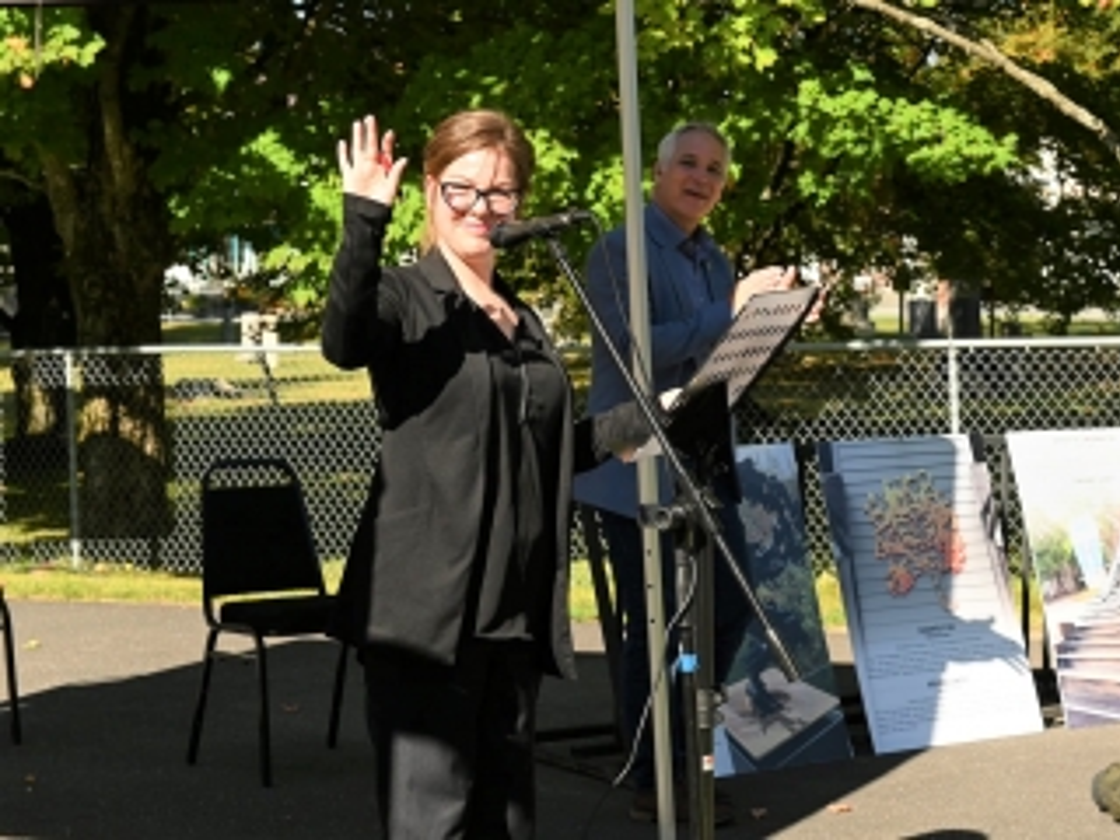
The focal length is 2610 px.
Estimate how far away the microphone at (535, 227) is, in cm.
520.3
